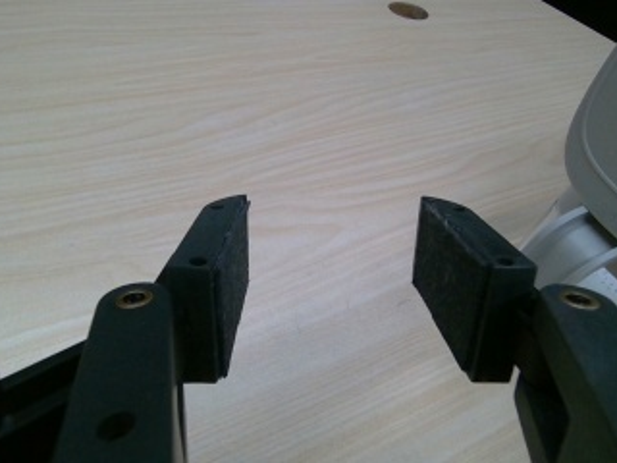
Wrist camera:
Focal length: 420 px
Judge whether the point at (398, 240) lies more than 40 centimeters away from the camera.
No

